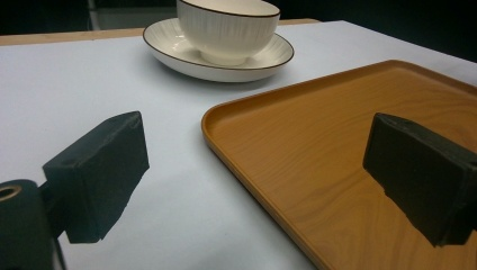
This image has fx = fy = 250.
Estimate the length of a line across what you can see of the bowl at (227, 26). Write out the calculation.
Physical size ≈ 9.8 cm
Edge pixels: (183, 33), (273, 33)
Size in the image = 273 - 183 = 90 px
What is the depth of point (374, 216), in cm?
15.3
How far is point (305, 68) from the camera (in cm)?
34.3
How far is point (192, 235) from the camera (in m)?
0.131
